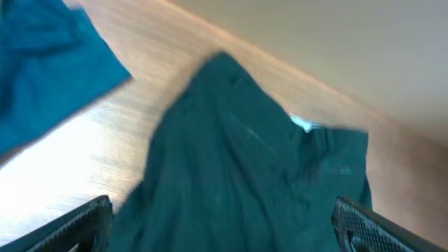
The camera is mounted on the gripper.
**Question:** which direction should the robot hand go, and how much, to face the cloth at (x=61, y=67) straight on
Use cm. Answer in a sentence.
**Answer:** To line the gripper up with the cloth at (x=61, y=67), it should move 23.4 cm to the left and 0.6 cm up.

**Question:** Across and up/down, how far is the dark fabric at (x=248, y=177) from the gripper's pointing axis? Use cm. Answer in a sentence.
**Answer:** The alignment correction needed for the dark fabric at (x=248, y=177) in the gripper frame is 4.1 cm to the right and 17.9 cm down.

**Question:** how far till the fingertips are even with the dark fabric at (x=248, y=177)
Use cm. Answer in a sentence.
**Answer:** The forward offset of the dark fabric at (x=248, y=177) from the gripper's fingertips along the tool axis is 24.3 cm.

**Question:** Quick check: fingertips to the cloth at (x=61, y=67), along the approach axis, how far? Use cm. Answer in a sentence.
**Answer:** Depth-wise, along the approach, the cloth at (x=61, y=67) lies in front of the fingers by 25.5 cm.

